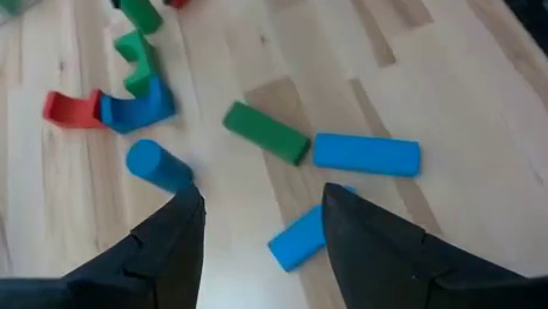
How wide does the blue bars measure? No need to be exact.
3cm
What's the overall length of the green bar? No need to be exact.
8cm
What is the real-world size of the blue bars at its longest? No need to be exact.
8cm
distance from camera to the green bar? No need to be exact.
32cm
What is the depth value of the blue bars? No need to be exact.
29cm
